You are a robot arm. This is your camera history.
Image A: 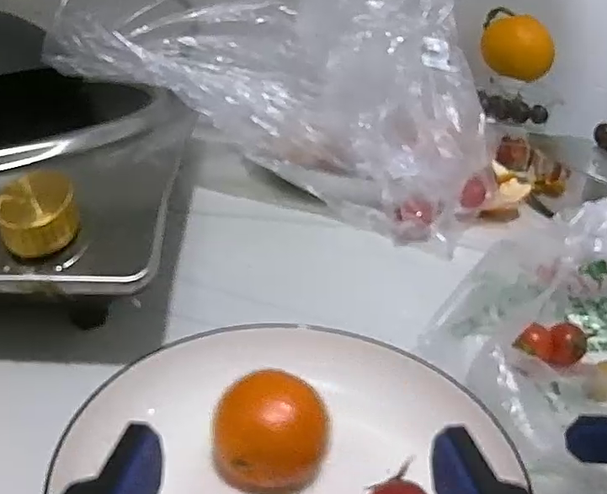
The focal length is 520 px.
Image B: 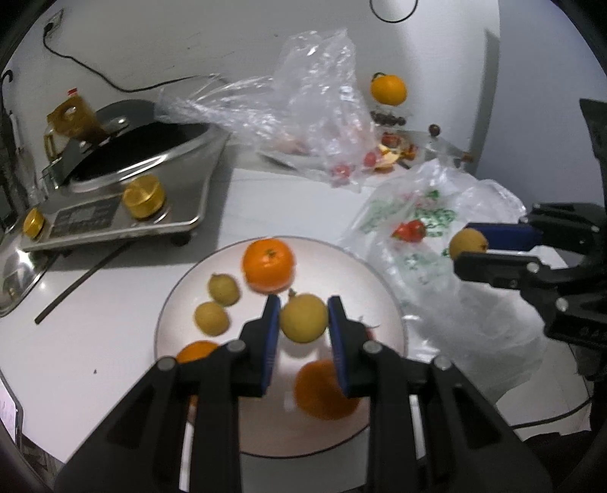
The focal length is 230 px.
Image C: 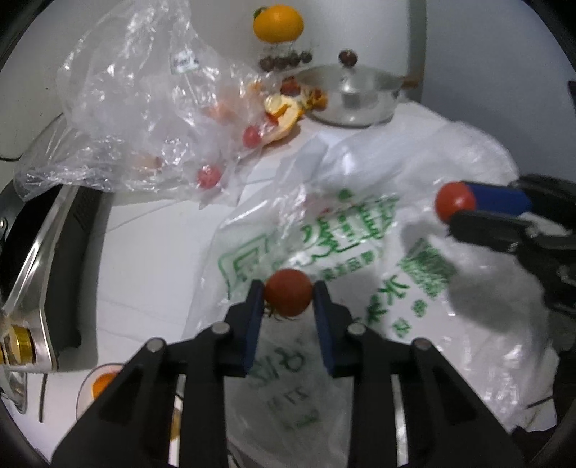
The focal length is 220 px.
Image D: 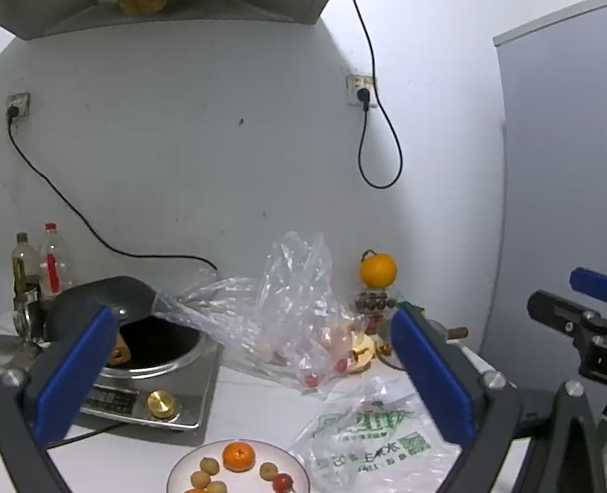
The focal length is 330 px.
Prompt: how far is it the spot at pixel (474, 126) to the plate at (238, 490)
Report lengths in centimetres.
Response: 111.3

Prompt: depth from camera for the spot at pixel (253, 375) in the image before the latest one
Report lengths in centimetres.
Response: 12.6

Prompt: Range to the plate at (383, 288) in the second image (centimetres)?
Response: 16.9

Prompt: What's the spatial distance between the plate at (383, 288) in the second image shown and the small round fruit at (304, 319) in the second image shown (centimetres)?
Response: 9.2

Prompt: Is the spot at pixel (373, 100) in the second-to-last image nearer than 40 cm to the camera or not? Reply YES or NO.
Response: YES

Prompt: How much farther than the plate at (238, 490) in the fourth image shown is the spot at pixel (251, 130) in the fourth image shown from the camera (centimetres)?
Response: 44.7

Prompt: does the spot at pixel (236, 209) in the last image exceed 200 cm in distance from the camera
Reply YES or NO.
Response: NO

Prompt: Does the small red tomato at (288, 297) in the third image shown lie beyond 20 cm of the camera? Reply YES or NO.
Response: NO

